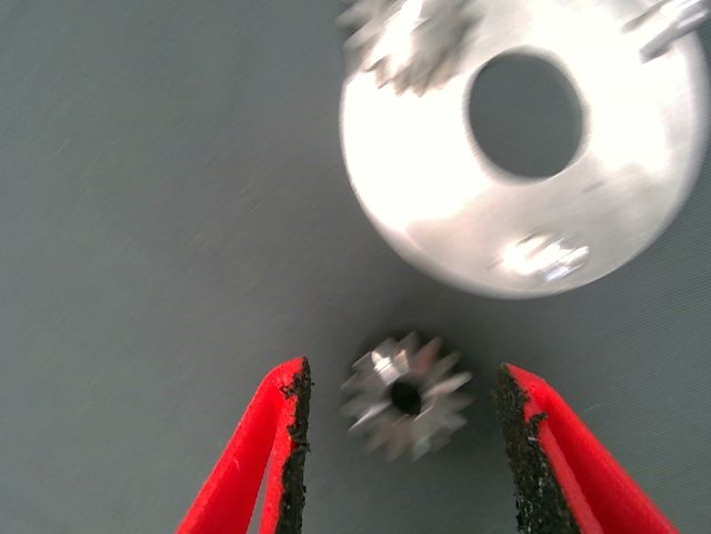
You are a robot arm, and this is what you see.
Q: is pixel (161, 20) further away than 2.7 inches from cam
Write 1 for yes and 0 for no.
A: 1
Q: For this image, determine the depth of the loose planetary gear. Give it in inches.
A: 6.7 inches.
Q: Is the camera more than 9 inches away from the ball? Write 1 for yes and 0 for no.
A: I'd need a view that shows the ball, and this one doesn't.
